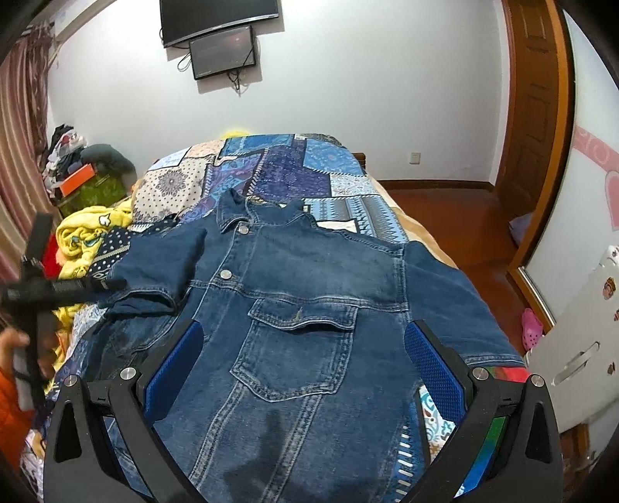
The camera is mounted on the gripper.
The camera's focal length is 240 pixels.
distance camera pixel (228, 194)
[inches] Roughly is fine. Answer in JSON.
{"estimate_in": 17}
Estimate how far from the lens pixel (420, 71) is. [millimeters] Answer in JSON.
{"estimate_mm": 1054}
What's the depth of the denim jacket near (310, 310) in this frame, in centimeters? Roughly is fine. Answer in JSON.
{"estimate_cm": 28}
